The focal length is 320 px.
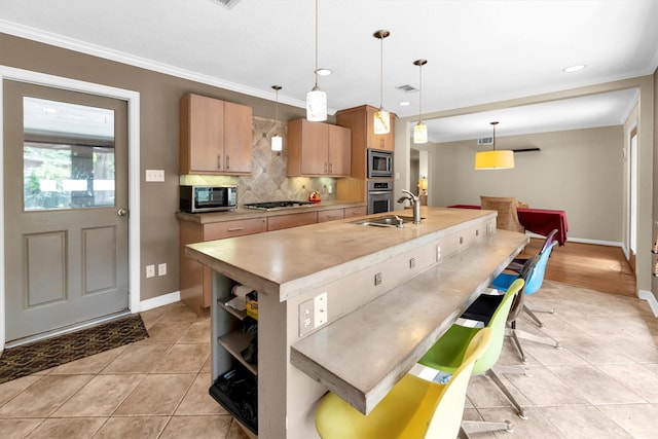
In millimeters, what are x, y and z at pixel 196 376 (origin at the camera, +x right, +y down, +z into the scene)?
(-866, 1031, 2080)

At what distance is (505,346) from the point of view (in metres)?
2.46

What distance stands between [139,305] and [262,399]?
2.55 m

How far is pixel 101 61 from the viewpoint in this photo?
2.80 m

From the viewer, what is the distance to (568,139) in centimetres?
694

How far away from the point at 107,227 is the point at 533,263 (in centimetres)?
349

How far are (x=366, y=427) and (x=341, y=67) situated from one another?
3144mm

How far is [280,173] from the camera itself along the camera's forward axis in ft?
14.2

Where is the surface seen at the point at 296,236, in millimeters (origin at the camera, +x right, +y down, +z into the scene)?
(-183, 99, 1796)

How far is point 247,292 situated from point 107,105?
8.44 feet

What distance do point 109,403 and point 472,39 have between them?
3654 mm

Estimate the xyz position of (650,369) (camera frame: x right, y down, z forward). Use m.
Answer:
(2.18, 1.02, 2.16)

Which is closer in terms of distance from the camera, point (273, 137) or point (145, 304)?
point (145, 304)

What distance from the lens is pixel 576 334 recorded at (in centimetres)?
265

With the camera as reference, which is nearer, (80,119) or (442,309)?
(442,309)

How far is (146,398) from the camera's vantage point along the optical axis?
6.14ft

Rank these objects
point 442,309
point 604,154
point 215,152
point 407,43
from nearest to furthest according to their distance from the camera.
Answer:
point 442,309 < point 407,43 < point 215,152 < point 604,154

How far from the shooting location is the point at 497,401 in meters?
1.84

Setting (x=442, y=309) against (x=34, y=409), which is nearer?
(x=442, y=309)

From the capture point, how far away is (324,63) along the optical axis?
315 cm

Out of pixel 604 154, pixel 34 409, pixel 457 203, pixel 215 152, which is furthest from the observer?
pixel 457 203

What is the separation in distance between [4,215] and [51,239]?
1.10 ft

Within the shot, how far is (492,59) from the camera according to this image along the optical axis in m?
3.06
